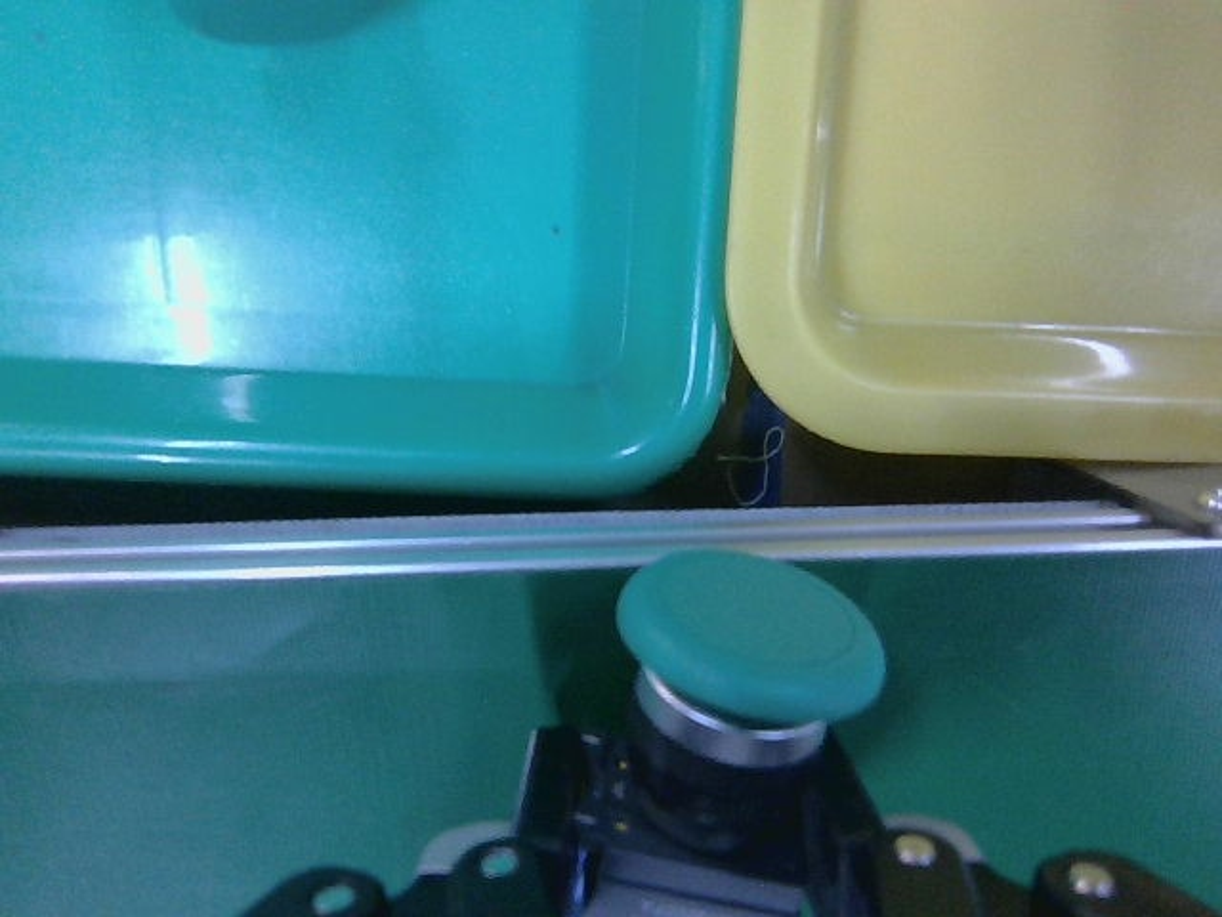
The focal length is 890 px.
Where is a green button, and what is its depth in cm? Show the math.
Pixel: (749, 635)
Endpoints: (620, 605), (883, 671)
Size in the image = sqrt((883 - 620)^2 + (671 - 605)^2) = 271 px
Actual size ≈ 3.8 cm
Depth = focal length * actual size / size in the image = 890 * 3.8 / 271 = 12.5 cm
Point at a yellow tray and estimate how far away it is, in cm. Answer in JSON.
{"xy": [974, 266], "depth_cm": 20.3}
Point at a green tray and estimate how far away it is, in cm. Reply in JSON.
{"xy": [392, 243], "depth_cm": 20.0}
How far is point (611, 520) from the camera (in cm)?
16.5
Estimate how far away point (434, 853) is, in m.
0.124
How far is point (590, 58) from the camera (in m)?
0.191
